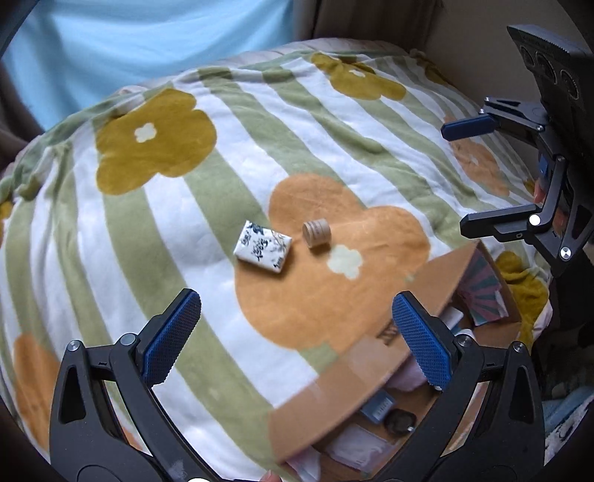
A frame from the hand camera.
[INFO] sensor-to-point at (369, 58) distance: 0.614 meters.
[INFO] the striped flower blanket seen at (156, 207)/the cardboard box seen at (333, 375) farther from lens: The striped flower blanket.
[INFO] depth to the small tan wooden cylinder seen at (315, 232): 0.300 meters.
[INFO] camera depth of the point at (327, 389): 0.192 meters.
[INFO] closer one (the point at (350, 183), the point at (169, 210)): The point at (169, 210).
